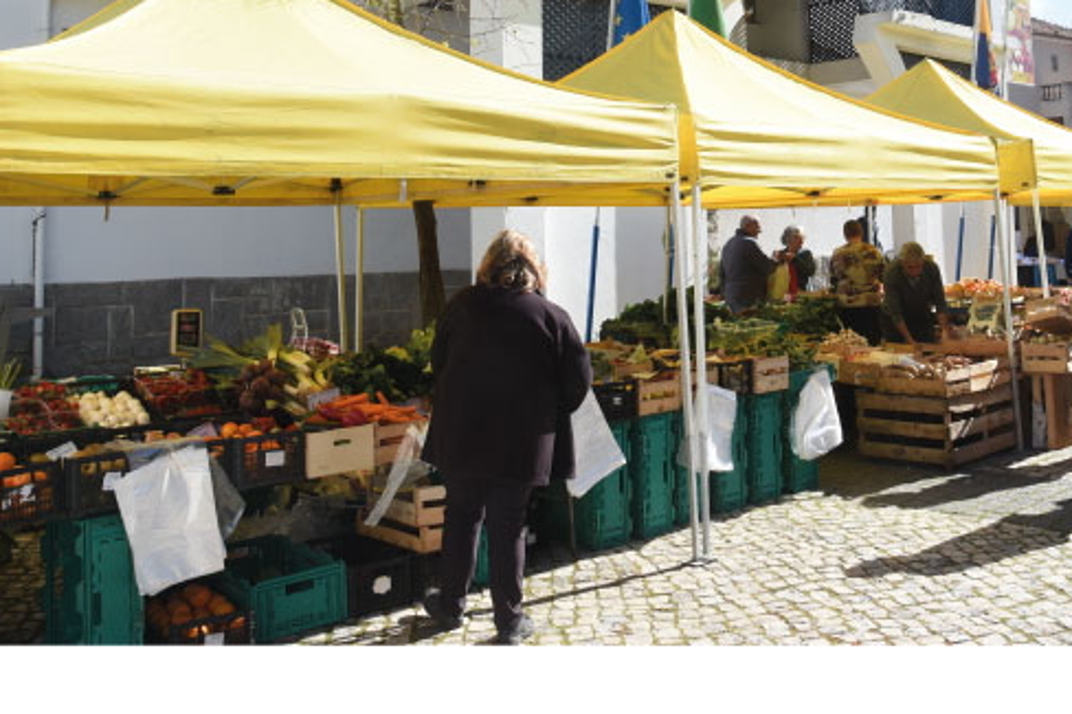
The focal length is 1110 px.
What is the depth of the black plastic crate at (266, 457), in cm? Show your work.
Edge pixels: (216, 459), (304, 447)
Real size: about 39.9 cm
Size in pixels = sqrt((304 - 216)^2 + (459 - 447)^2) = 89 px
Depth = focal length * real size / size in pixels = 1110 * 39.9 / 89 = 497.6 cm
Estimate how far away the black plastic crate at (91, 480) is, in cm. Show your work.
Edge pixels: (61, 466), (134, 466)
Real size: about 29.3 cm
Size in pixels = 134 - 61 = 73 px
Depth = focal length * real size / size in pixels = 1110 * 29.3 / 73 = 445.5 cm
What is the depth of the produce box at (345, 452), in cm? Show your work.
Edge pixels: (303, 455), (376, 446)
Real size: about 34.6 cm
Size in pixels = sqrt((376 - 303)^2 + (455 - 446)^2) = 74 px
Depth = focal length * real size / size in pixels = 1110 * 34.6 / 74 = 519.0 cm
